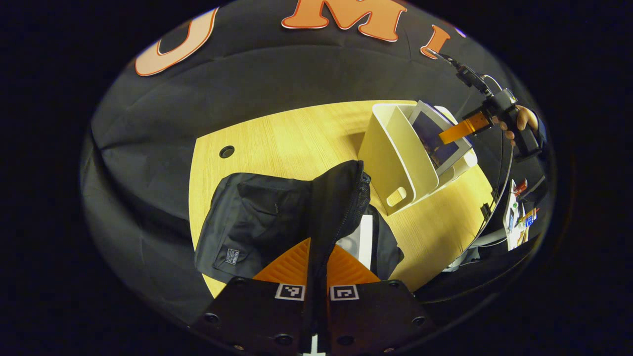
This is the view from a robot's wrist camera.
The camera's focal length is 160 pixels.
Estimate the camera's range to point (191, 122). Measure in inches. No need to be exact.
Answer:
15 inches
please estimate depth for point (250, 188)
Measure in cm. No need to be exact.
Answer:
34 centimeters
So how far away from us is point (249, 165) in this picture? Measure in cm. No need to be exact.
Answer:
44 centimeters
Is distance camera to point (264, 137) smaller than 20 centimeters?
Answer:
No
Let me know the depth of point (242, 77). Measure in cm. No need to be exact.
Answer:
31 centimeters
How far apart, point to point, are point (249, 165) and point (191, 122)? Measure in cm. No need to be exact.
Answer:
29 centimeters
